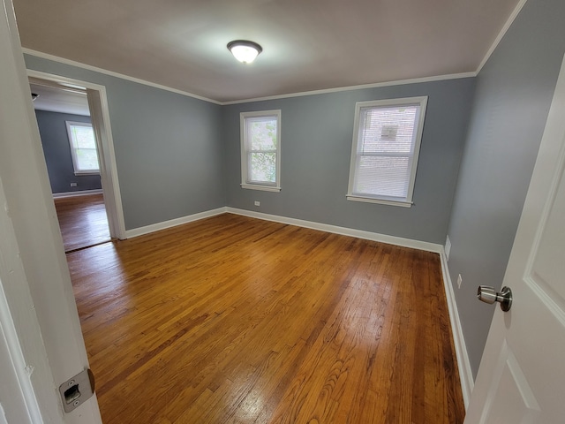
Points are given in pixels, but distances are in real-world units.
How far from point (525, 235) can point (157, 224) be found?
4.40 meters

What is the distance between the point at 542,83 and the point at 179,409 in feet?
7.95

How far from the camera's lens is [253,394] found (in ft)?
4.41

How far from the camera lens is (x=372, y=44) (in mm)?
2178

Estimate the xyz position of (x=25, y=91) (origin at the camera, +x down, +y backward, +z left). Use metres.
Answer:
(-0.18, -0.34, 0.37)

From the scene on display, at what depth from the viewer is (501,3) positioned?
61.3 inches

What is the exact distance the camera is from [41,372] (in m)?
0.36

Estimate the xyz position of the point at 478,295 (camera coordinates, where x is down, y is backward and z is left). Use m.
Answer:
(0.26, -0.73, -0.61)

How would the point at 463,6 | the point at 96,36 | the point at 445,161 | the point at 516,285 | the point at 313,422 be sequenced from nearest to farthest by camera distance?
the point at 516,285 < the point at 313,422 < the point at 463,6 < the point at 96,36 < the point at 445,161

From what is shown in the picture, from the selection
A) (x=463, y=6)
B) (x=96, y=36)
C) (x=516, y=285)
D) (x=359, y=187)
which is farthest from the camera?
(x=359, y=187)

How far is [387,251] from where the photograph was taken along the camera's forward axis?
336cm

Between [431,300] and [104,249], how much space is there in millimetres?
4063

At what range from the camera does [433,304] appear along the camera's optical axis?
2184 mm

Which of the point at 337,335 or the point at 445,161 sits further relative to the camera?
the point at 445,161

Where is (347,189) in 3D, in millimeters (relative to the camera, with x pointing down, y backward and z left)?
(-371, -3846, -1070)

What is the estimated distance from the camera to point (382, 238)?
3699 mm

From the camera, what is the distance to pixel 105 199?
360 centimetres

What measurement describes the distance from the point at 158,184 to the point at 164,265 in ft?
5.66

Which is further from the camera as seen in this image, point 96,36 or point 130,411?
point 96,36

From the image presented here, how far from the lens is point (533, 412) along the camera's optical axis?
0.51 meters

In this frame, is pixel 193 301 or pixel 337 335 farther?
pixel 193 301

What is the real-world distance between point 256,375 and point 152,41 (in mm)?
2977

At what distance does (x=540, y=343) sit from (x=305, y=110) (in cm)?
398
